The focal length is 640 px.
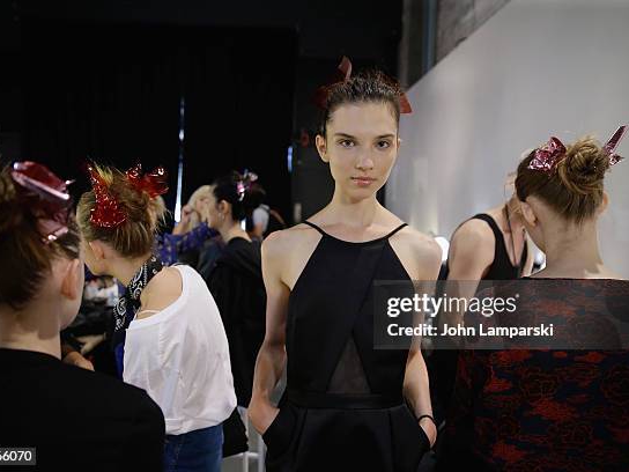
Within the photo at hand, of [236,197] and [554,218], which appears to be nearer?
[554,218]

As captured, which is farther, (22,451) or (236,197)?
(236,197)

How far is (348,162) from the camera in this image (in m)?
1.40

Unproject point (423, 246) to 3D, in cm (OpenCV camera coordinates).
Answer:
(25, 2, 145)

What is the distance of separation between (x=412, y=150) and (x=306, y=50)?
7.18ft

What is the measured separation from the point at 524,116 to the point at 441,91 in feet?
4.89

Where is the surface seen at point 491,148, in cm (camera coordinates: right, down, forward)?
(93, -46, 334)

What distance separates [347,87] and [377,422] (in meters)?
0.74

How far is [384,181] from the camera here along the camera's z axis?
1.44 m

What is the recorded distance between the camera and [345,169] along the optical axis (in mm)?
1404

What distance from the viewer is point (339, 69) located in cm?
148

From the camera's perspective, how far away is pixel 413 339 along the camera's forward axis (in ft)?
4.79

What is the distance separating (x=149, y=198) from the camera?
1.66 metres

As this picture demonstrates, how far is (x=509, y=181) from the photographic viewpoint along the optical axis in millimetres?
2206

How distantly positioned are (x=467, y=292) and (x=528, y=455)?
55 cm

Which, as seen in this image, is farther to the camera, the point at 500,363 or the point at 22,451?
the point at 500,363

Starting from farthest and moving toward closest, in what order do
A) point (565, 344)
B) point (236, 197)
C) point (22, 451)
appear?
point (236, 197)
point (565, 344)
point (22, 451)

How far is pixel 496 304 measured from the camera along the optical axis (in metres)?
1.41

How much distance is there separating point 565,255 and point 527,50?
1.83 meters

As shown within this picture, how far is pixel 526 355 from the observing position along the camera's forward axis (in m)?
1.30

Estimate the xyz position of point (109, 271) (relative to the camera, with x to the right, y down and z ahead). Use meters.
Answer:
(-0.53, 0.09, 1.66)

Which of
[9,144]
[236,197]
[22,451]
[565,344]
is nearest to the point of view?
[22,451]

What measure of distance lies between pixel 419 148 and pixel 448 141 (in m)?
0.19
